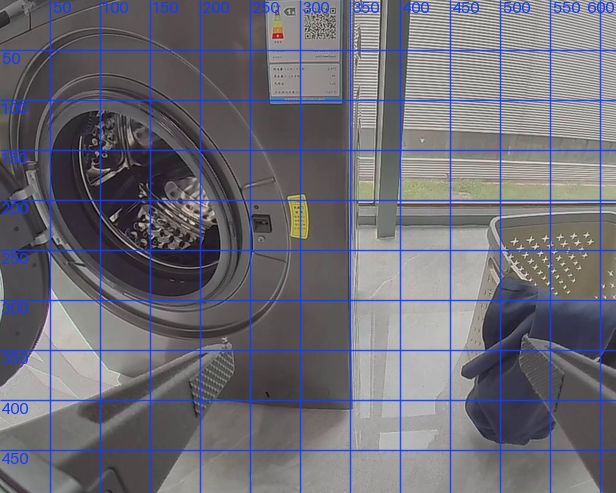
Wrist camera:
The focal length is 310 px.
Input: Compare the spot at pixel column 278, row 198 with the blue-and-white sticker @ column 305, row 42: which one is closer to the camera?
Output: the blue-and-white sticker @ column 305, row 42
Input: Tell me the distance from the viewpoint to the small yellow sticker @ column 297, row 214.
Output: 336 millimetres
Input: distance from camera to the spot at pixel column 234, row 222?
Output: 365 millimetres
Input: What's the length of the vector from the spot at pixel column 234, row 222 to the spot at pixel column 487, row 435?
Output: 584 millimetres
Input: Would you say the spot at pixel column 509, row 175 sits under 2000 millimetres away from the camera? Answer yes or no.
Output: yes
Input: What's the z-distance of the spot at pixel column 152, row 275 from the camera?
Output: 530 millimetres
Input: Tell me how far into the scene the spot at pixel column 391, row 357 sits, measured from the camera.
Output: 718 millimetres
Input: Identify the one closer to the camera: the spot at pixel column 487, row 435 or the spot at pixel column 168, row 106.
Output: the spot at pixel column 168, row 106
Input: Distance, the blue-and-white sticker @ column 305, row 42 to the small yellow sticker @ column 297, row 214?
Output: 175 millimetres
